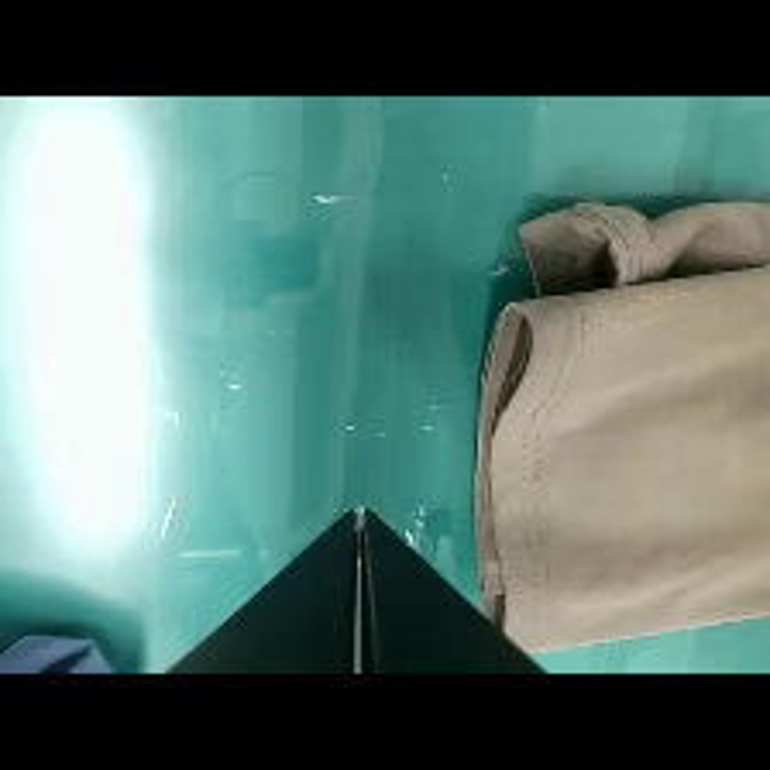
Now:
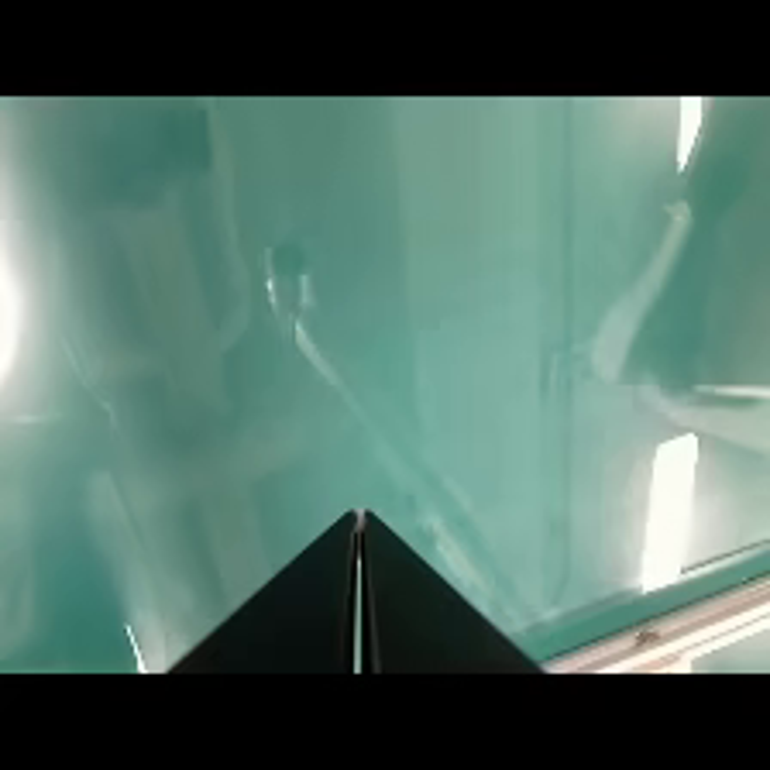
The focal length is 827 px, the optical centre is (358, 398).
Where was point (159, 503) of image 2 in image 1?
out of view
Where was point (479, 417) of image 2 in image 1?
out of view
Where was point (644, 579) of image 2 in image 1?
out of view
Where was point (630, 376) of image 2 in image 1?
out of view
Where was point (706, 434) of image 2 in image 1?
out of view
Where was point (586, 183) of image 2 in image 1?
out of view
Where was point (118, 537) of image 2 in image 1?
out of view
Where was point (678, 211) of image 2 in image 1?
out of view
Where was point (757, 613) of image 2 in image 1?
out of view
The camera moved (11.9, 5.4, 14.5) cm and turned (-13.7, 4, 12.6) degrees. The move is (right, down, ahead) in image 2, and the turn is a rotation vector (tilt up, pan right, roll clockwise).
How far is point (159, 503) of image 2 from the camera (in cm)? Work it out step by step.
Same point in image 1: out of view, so can't triangulate
Depth ≈ 33.0 cm
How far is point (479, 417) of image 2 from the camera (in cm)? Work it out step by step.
Same point in image 1: out of view, so can't triangulate
Depth ≈ 36.1 cm
